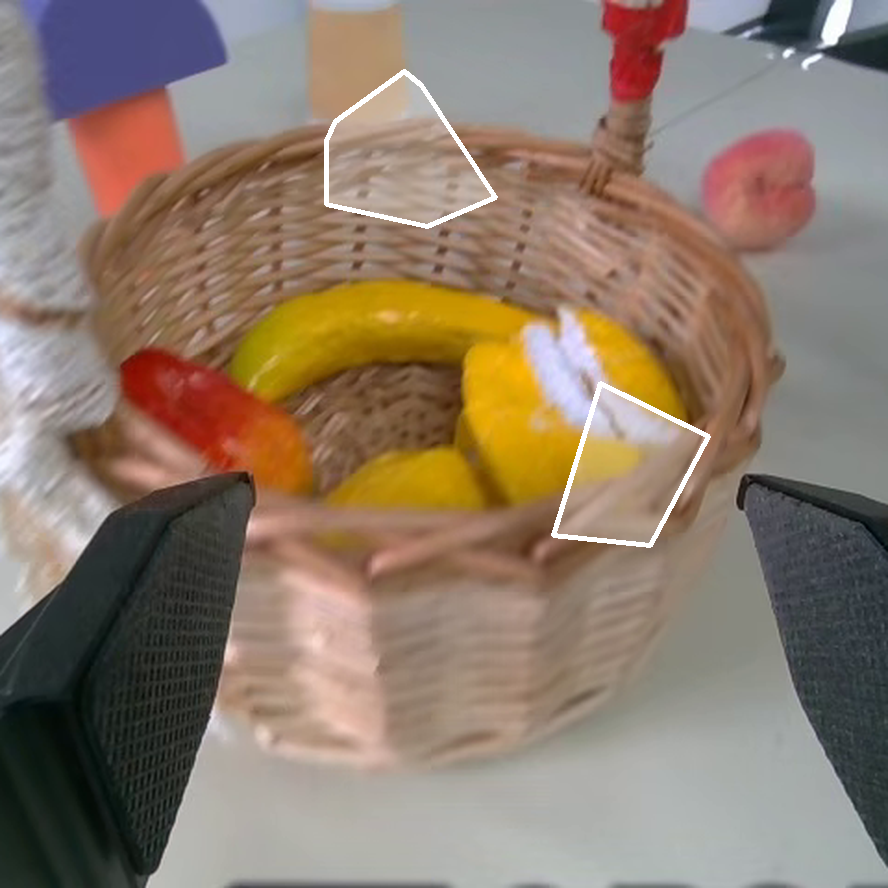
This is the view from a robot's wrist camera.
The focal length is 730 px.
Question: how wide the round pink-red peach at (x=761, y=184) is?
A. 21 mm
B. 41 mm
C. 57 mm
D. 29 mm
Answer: C.

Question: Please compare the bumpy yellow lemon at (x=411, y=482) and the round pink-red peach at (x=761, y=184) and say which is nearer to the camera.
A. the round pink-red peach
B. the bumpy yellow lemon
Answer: B.

